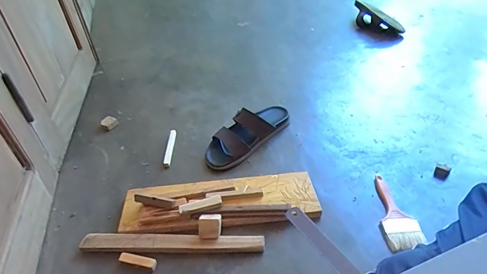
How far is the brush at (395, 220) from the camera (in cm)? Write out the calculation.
Edges: (375, 174), (410, 248)
Physical size across the line of sight ≈ 16.0 cm
Size in the image = sqrt((410 - 375)^2 + (248 - 174)^2) = 82 px
Focal length ≈ 350 px
Depth = focal length * physical size / size in the image = 350 * 16.0 / 82 = 68.3 cm
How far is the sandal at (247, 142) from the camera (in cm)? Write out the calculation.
Edges: (208, 167), (283, 107)
Physical size across the line of sight ≈ 24.1 cm
Size in the image = sqrt((283 - 208)^2 + (167 - 107)^2) = 96 px
Depth = focal length * physical size / size in the image = 350 * 24.1 / 96 = 87.9 cm
